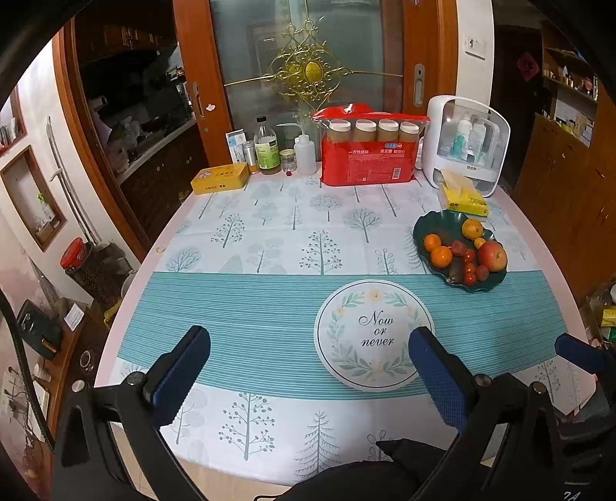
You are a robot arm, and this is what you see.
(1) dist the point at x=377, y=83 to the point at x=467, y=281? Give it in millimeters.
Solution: 674 millimeters
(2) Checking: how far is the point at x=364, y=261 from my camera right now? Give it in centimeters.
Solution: 46 centimeters
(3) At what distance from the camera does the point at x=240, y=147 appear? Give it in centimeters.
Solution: 74 centimeters
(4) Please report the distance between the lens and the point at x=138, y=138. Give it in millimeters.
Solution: 1197 millimeters
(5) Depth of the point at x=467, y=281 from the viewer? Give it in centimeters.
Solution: 38 centimeters
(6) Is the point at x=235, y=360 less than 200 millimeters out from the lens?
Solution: nope
